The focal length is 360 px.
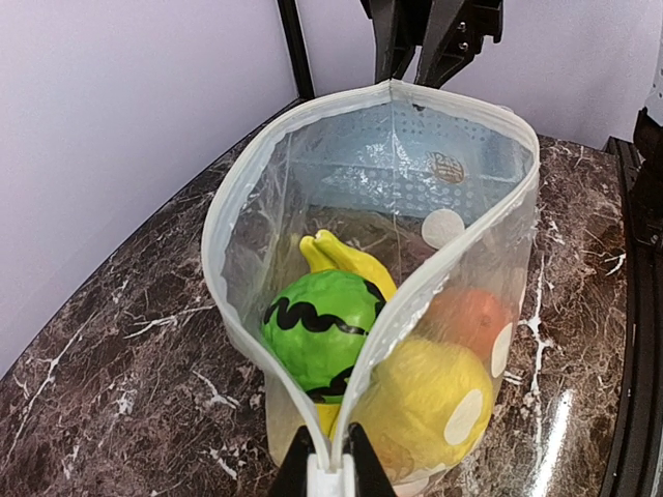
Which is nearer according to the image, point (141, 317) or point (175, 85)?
point (141, 317)

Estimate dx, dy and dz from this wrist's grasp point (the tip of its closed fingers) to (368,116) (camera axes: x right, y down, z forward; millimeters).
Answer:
(25, -134, 109)

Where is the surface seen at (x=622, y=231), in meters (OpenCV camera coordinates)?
(0.411, -0.026, 0.368)

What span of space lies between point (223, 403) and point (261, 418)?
0.146ft

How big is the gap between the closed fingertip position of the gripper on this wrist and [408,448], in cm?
7.0

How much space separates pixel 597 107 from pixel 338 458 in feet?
2.472

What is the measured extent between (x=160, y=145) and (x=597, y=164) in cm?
76.9

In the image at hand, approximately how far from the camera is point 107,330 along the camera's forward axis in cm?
40.8

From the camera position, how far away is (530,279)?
356 millimetres

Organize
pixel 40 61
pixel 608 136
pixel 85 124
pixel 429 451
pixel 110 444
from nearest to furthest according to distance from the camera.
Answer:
1. pixel 429 451
2. pixel 110 444
3. pixel 40 61
4. pixel 85 124
5. pixel 608 136

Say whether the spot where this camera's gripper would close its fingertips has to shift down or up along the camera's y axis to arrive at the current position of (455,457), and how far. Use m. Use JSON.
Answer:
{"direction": "down", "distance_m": 0.048}

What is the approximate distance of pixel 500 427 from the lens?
25.7 cm

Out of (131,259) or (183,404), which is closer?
(183,404)

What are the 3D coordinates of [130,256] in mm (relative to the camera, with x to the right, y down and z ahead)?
(-305, 9, 507)

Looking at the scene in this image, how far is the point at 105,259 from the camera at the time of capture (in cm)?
53.0

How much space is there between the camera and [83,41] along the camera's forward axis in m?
0.390

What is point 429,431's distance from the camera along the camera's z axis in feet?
0.460

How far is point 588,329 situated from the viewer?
294 mm

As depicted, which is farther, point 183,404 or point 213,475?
point 183,404

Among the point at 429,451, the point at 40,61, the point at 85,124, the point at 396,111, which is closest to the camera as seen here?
the point at 429,451

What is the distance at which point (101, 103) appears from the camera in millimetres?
454

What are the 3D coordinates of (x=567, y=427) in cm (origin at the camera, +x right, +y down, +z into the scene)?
(21.8, 15.8, 23.7)

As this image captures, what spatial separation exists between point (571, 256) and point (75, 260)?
72.1 cm

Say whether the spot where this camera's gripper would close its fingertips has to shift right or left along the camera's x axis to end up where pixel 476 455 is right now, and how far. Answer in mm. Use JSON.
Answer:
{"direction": "right", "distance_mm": 126}

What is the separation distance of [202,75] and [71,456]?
25.72 inches

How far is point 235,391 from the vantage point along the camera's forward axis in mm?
329

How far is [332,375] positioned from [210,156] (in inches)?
24.11
